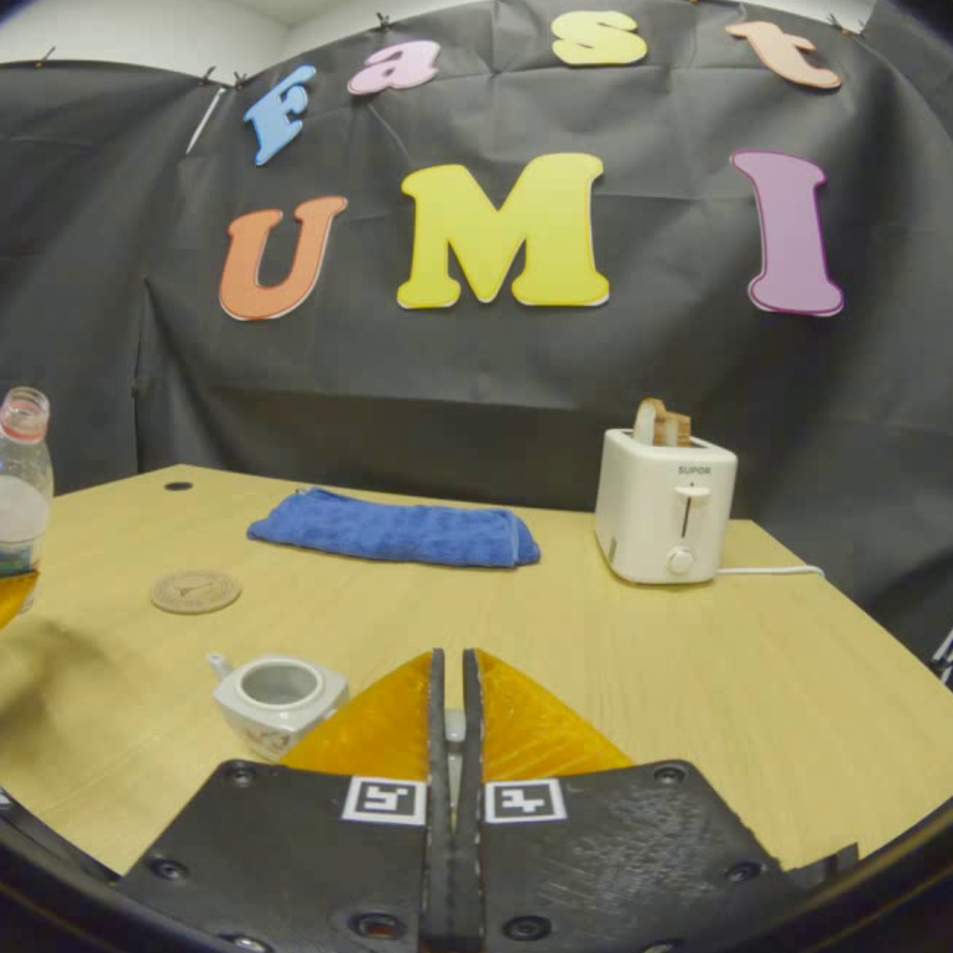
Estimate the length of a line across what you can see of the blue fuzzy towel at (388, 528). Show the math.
True size ~ 35.0 cm
Opposite edges: (270, 515), (536, 545)
Apparent size = sqrt((536 - 270)**2 + (545 - 515)**2) = 268 px
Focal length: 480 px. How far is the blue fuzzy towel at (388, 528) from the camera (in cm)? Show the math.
Depth = focal length * true size / apparent size = 480 * 35.0 / 268 = 62.7 cm
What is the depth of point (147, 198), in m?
1.054
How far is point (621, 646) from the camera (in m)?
0.374
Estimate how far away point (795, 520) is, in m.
0.649
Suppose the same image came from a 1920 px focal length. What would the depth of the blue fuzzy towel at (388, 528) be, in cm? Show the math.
Depth = focal length * true size / apparent size = 1920 * 35.0 / 268 = 250.7 cm
